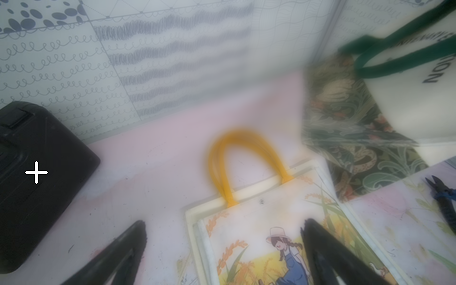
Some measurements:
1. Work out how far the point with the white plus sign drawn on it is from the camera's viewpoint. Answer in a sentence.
The point with the white plus sign drawn on it sits about 290 mm away.
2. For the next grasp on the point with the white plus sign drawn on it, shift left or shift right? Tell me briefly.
My answer: left.
